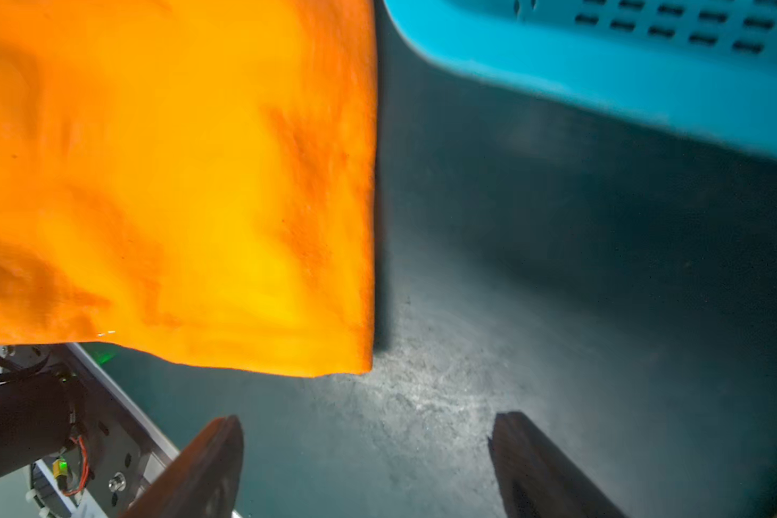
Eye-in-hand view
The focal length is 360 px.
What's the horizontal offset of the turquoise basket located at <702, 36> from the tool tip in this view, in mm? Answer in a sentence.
Measured sideways from the fingers, the position of the turquoise basket located at <702, 36> is 146 millimeters right.
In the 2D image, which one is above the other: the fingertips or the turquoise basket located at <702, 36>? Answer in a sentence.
The turquoise basket located at <702, 36> appears above the fingertips in the 2D image.
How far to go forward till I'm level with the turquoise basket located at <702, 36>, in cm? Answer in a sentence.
The remaining forward travel before the fingers are even with the turquoise basket located at <702, 36> is 12 centimeters.
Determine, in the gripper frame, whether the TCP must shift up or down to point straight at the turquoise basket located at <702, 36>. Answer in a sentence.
In the gripper frame, pointing straight at the turquoise basket located at <702, 36> requires the gripper to move up.
